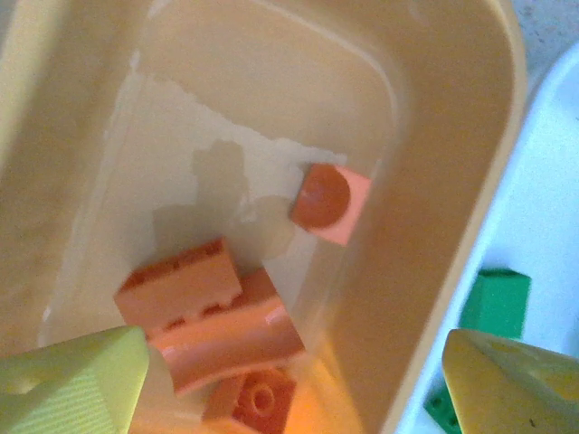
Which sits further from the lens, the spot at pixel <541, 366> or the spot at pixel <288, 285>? The spot at pixel <288, 285>.
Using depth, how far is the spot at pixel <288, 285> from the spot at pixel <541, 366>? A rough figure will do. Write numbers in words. Thirteen centimetres.
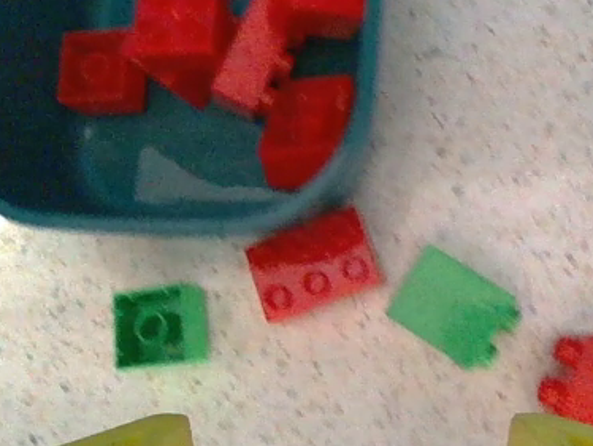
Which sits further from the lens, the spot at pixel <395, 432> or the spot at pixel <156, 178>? The spot at pixel <156, 178>.
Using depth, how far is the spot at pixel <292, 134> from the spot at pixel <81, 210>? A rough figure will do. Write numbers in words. Ten centimetres.
